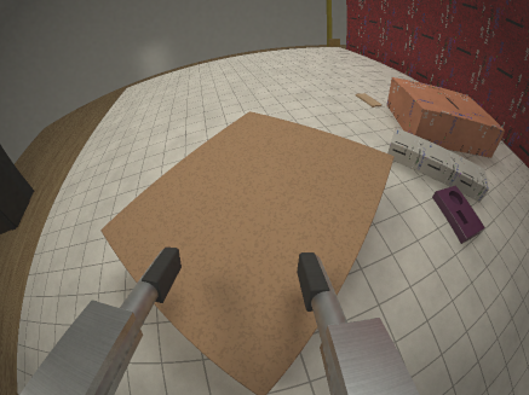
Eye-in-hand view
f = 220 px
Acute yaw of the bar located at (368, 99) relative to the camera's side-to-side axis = 74°
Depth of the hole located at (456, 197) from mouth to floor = 0.01m
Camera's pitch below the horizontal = 49°
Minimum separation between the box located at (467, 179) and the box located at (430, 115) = 0.02m
